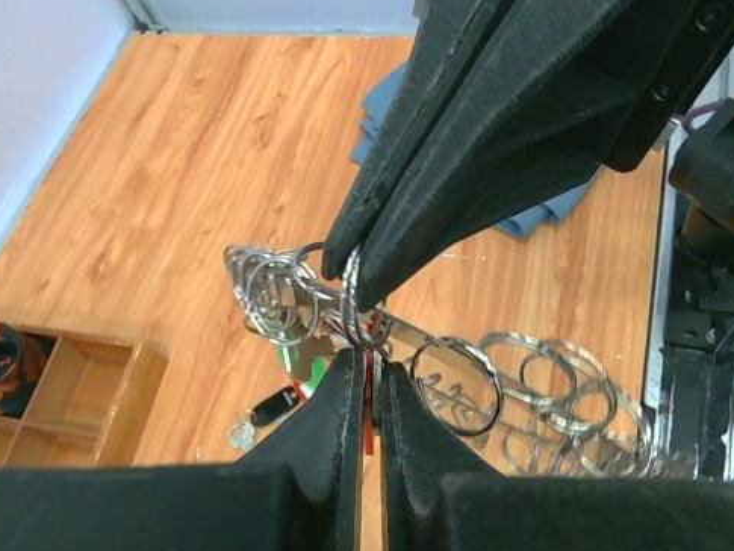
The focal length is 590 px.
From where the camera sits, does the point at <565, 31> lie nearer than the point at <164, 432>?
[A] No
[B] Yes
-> [B]
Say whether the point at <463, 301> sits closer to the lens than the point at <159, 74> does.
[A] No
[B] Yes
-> [B]
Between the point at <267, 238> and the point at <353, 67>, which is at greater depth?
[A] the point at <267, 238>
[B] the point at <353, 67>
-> [B]
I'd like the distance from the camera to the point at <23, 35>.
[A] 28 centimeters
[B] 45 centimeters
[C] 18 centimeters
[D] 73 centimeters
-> [D]
